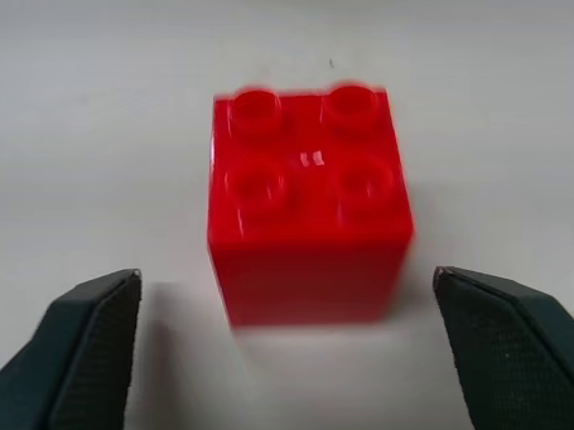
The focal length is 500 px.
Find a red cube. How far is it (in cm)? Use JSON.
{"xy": [310, 212], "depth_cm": 8.0}
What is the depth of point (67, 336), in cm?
6.8
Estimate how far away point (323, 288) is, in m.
0.09
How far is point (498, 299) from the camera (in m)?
0.08
